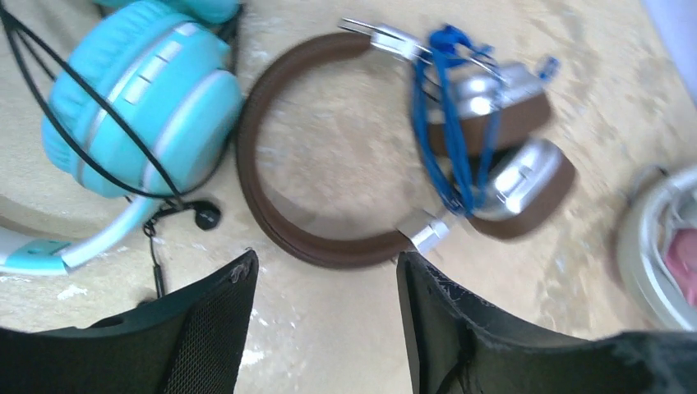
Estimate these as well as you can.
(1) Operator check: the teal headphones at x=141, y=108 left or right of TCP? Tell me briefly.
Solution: Left.
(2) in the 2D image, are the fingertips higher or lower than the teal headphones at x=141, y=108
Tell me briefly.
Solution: The fingertips are lower in the 2D image.
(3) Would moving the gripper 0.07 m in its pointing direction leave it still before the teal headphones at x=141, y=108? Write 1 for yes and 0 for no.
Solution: 0
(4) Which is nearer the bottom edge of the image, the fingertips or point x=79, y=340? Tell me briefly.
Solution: Point x=79, y=340 is closer to the bottom edge than the fingertips.
